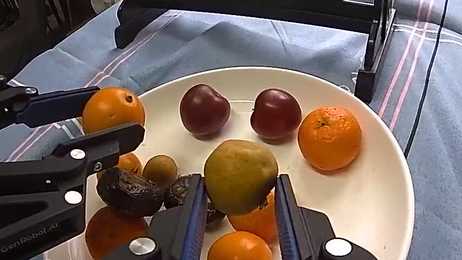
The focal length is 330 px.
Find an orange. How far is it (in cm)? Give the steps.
Position in the image: (330, 131)
Edges: (319, 107), (340, 168)
Span in the image = √((340 − 319)² + (168 − 107)²) = 65 px
Real span ≈ 4.5 cm
Distance = focal length × real span ÷ span in the image = 330 × 4.5 ÷ 65 = 22.8 cm
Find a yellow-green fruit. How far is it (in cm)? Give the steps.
Position in the image: (240, 170)
Edges: (219, 210), (256, 143)
Span in the image = √((256 − 219)² + (210 − 143)²) = 77 px
Real span ≈ 2.7 cm
Distance = focal length × real span ÷ span in the image = 330 × 2.7 ÷ 77 = 11.6 cm
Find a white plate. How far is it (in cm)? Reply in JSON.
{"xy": [368, 204], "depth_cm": 20.0}
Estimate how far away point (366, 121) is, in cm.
22.7
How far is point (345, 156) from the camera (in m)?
0.214
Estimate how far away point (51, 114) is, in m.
0.173
